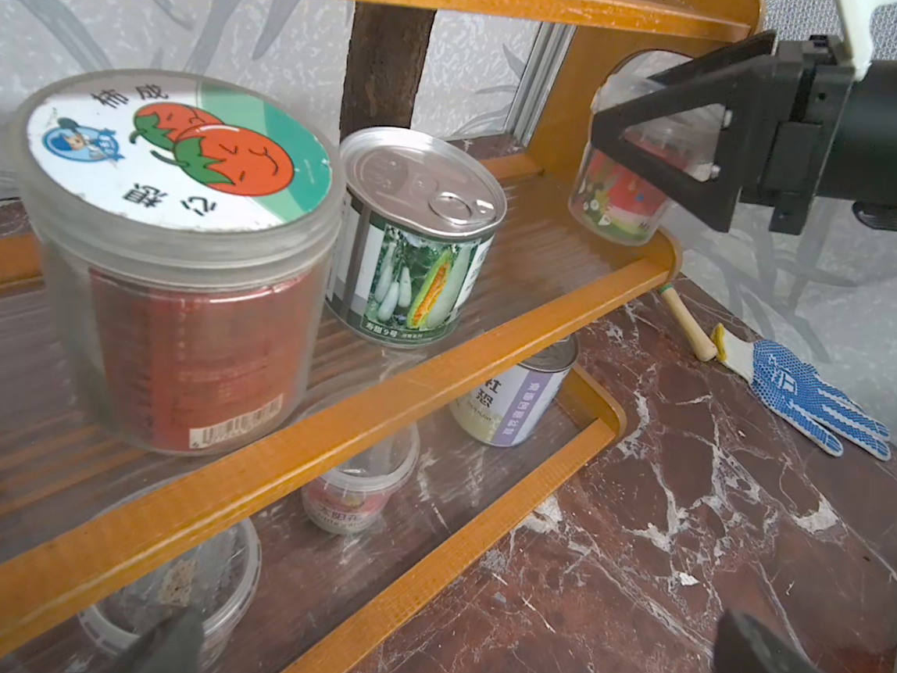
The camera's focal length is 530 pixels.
- wrist frame vert delta from the tool axis to the corn tin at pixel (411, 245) (metres; use signs: + is up): +0.027
- fingertip aim correction toward the tomato-lid jar (metres; positive means right and up): -0.066, +0.046
- side shift to align with the corn tin (metres; count right as positive): -0.017
- fingers to the corn tin forward along the gripper's axis (metres): 0.140
